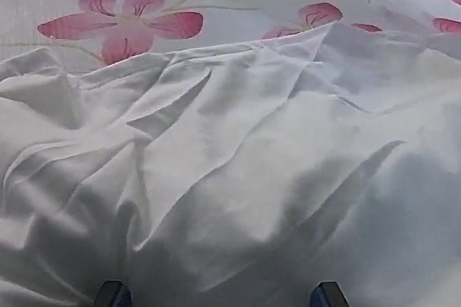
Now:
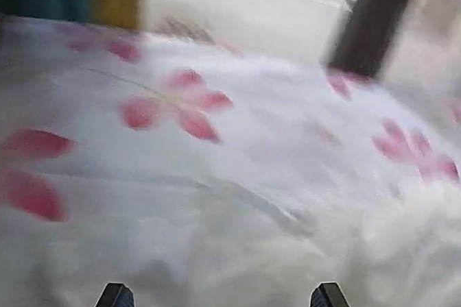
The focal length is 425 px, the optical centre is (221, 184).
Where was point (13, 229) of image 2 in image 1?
out of view
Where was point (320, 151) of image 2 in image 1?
out of view
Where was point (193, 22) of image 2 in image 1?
out of view
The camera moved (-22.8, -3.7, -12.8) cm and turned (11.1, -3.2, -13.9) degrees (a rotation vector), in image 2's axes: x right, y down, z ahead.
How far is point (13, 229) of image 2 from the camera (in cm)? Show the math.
In image 1: out of view, so can't triangulate
Depth ≈ 20.7 cm
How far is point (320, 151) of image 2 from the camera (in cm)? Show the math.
In image 1: out of view, so can't triangulate
Depth ≈ 35.3 cm
